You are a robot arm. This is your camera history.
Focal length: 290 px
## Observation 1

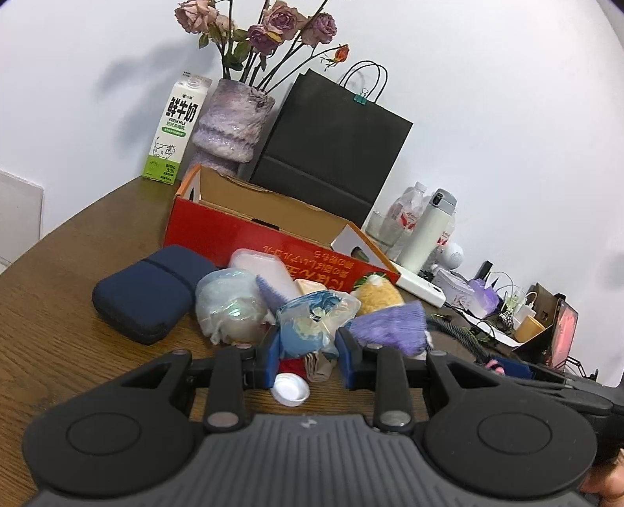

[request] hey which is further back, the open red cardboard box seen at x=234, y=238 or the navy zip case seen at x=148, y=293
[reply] The open red cardboard box
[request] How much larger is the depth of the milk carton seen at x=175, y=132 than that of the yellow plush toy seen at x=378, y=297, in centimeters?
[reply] Roughly 17.6cm
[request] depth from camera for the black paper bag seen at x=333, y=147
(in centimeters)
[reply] Roughly 56.6cm
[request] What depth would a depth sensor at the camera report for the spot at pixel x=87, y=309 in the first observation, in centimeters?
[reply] Roughly 18.7cm
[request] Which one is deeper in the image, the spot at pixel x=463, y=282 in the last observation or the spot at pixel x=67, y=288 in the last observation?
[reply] The spot at pixel x=463, y=282 in the last observation
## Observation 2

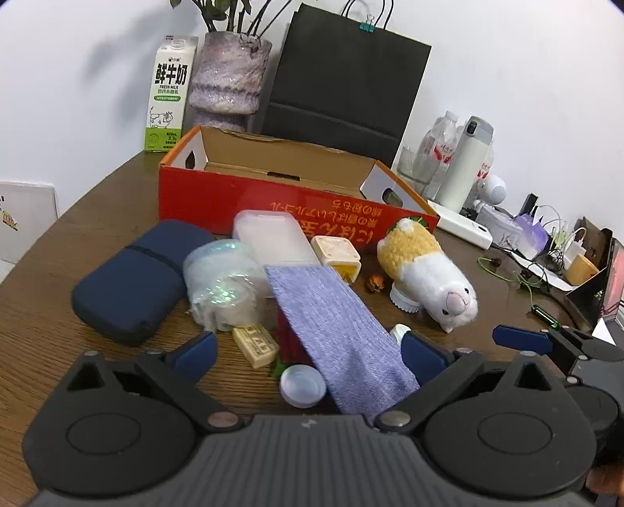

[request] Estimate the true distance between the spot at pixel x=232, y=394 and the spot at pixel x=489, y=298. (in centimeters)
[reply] Roughly 35.5cm
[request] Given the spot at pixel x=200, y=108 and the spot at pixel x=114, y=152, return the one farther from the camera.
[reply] The spot at pixel x=114, y=152
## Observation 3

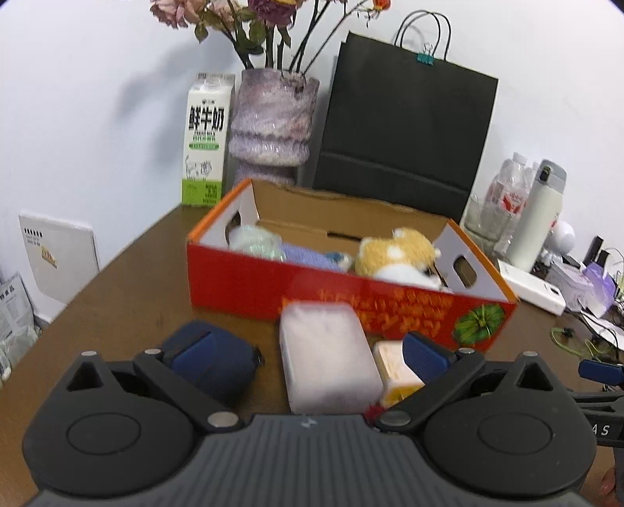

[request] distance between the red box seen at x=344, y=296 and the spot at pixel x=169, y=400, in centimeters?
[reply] Roughly 19.0cm
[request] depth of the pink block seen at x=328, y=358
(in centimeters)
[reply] Roughly 19.4cm
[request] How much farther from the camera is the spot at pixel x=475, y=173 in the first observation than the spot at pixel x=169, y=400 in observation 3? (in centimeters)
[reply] 68.9cm
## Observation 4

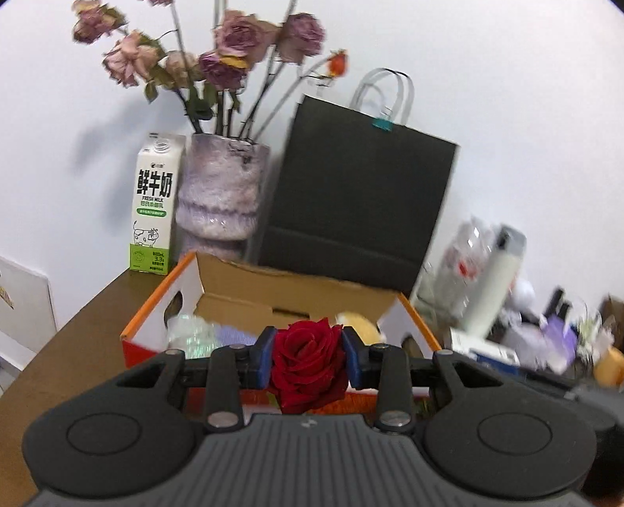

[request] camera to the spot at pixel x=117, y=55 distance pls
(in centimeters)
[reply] Roughly 22.1cm
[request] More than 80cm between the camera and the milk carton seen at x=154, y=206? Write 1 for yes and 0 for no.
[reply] 0
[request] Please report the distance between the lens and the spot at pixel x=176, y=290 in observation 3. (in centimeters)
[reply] Roughly 28.3cm
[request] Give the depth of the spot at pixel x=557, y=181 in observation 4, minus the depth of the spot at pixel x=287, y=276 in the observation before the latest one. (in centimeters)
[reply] 28.9cm
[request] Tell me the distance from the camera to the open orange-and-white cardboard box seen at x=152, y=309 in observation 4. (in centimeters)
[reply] Roughly 25.6cm
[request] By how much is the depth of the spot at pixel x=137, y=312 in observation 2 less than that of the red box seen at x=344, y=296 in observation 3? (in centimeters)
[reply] 7.9cm
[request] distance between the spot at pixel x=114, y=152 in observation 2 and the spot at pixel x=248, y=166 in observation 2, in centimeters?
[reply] Roughly 37.9cm
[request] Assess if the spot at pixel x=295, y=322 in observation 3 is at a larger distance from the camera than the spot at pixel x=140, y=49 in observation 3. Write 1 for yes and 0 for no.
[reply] 0
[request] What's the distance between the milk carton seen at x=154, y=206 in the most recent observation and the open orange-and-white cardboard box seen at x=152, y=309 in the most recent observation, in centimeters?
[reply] Roughly 22.2cm
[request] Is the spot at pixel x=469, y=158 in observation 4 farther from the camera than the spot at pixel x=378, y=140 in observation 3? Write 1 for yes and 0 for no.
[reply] 1
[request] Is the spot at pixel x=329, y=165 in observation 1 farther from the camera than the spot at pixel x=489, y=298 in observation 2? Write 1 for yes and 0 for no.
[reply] 1
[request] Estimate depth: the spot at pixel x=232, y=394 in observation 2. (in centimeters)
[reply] Roughly 16.3cm
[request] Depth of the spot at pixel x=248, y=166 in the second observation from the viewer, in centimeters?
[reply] Roughly 48.8cm
